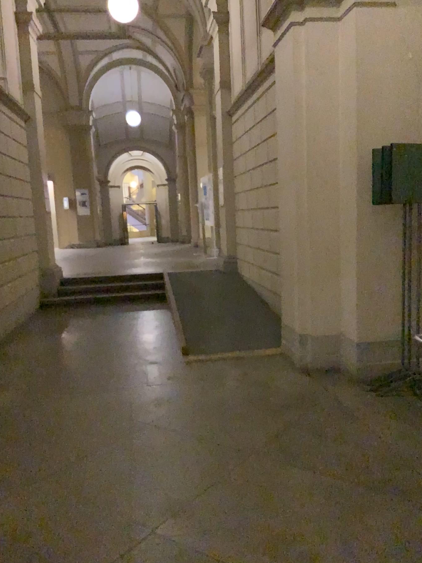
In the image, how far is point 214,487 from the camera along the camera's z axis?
2.56 meters

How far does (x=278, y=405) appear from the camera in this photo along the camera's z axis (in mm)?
3604

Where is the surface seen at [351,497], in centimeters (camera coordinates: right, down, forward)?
(68, 104, 243)

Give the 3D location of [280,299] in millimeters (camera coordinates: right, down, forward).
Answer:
(646, 170, 4653)

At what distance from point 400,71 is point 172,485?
329cm

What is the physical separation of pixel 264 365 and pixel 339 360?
681 mm

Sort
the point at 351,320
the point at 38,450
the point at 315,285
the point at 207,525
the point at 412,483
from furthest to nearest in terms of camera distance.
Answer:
the point at 315,285
the point at 351,320
the point at 38,450
the point at 412,483
the point at 207,525

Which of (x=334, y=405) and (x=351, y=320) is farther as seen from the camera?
(x=351, y=320)

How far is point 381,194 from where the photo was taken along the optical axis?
366cm

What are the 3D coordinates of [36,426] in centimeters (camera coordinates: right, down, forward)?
(-118, 98, 339)

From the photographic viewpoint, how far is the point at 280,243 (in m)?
4.46

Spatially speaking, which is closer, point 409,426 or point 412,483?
point 412,483

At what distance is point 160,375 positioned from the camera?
172 inches

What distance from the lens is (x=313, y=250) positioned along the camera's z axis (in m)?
4.26

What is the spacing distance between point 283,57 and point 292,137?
654 mm

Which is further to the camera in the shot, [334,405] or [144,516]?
[334,405]

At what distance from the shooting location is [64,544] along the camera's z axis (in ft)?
7.12

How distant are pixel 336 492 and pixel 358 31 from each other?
10.6 feet

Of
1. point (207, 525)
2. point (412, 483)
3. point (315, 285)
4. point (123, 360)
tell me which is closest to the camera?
point (207, 525)

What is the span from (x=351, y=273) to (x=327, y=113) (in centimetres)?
131

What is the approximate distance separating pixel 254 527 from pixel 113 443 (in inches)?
46.4

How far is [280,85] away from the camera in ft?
13.6

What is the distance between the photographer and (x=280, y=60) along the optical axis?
13.5 feet
